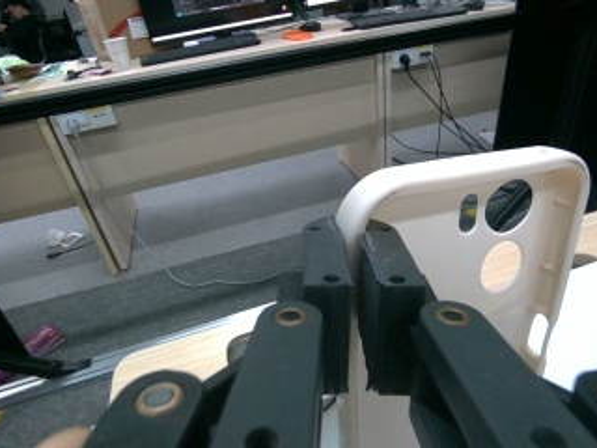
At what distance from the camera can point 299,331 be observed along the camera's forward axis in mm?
66

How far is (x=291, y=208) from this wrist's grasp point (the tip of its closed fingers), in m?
1.847

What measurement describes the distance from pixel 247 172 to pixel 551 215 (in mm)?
2257

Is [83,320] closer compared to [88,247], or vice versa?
[83,320]

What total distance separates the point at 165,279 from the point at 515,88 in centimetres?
146.7

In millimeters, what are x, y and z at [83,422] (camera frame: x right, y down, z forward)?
(-595, 550, 1127)

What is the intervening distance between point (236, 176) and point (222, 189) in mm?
154

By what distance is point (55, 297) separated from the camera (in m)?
1.608

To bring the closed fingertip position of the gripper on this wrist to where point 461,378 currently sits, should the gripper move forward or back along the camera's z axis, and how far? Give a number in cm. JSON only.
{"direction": "back", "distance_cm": 5.7}

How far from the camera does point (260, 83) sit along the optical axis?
1480 mm

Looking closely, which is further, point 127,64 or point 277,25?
point 277,25

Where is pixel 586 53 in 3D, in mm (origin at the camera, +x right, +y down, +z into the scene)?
(861, -510, 1169)

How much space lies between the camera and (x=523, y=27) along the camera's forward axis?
1.183m

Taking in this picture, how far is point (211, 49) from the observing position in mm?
1471

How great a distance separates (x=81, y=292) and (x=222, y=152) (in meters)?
0.790

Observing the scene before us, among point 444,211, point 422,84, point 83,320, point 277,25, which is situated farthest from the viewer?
point 277,25

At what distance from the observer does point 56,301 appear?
159.2cm

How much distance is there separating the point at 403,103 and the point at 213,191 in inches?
44.01

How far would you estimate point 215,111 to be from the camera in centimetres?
149.2

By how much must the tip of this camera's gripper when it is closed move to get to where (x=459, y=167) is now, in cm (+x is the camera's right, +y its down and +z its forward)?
(3.7, -2.5, 1.4)

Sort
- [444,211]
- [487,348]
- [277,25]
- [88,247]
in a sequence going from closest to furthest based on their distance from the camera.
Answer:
1. [487,348]
2. [444,211]
3. [277,25]
4. [88,247]

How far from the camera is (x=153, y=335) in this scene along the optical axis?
4.517 feet

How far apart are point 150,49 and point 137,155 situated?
457mm

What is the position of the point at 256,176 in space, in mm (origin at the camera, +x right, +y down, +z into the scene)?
(-238, -272, 2322)

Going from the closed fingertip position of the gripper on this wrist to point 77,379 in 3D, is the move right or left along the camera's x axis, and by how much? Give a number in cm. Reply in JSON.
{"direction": "left", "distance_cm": 68.2}

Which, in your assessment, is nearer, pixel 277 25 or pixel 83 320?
pixel 83 320

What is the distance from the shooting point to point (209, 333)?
465 millimetres
